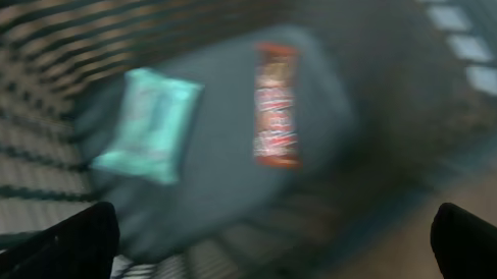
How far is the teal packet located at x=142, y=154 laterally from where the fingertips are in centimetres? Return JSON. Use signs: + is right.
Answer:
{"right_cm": -15.1}
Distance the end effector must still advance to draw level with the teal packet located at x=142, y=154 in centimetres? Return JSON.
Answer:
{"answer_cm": 24.7}
